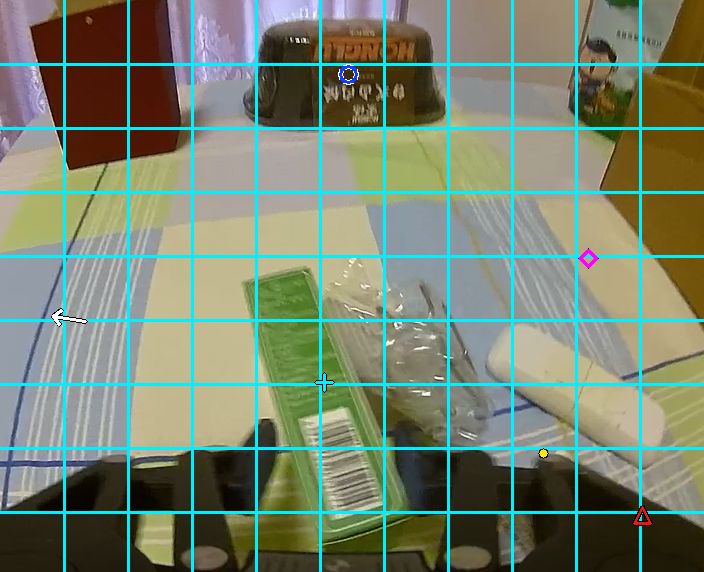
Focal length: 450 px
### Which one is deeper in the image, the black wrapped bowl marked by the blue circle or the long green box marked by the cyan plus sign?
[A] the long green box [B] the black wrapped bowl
B

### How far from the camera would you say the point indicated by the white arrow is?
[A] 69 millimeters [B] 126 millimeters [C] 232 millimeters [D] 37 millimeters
C

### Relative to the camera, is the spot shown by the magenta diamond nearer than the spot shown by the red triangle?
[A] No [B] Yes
A

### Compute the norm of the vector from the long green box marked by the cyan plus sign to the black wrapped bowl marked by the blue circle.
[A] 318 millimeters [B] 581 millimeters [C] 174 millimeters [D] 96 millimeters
A

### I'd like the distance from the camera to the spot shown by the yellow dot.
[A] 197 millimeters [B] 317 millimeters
A

